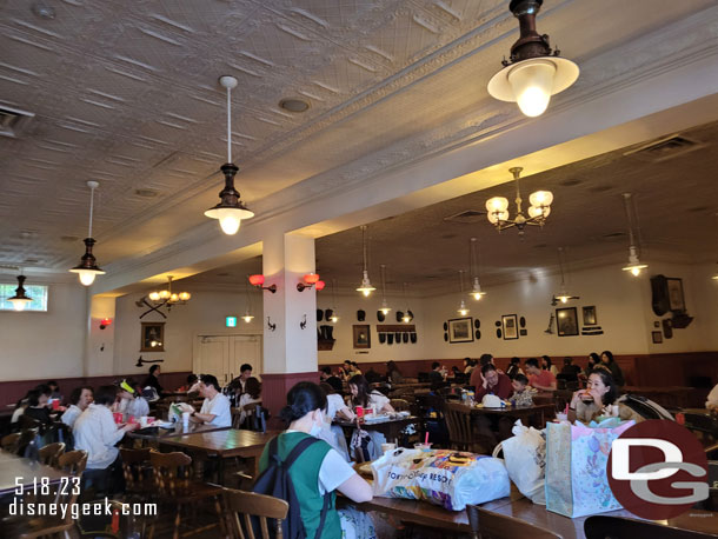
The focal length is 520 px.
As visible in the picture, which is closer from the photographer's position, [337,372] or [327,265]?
[327,265]

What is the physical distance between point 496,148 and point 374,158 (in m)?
1.53

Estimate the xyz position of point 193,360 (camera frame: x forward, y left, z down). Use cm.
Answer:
(1428, 456, 251)

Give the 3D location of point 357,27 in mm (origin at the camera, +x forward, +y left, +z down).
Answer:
(3656, 12, -1707)

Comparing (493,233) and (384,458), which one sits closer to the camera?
(384,458)

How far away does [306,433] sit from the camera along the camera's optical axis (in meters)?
2.55

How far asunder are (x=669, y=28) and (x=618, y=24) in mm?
339

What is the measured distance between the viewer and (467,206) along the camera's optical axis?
788 cm

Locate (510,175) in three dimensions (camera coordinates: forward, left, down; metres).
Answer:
(4.88, -1.42, -0.88)

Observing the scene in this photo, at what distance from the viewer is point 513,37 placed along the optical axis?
379cm

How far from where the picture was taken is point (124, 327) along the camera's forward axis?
13.4 meters

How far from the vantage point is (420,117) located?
4.93 meters

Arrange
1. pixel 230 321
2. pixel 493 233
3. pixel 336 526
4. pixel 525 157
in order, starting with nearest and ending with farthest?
pixel 336 526, pixel 525 157, pixel 493 233, pixel 230 321

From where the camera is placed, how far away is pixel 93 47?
12.4ft

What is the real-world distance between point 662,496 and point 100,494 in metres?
5.11

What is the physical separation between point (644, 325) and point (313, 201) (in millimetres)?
9289

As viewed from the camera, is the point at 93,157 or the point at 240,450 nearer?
the point at 240,450

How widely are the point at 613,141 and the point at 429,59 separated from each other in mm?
1611

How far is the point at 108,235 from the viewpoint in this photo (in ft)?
29.8

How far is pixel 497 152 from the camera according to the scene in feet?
15.1

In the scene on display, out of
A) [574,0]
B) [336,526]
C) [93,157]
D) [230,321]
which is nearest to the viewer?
[336,526]

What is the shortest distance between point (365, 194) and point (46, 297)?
10162 mm

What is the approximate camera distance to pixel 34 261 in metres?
11.1
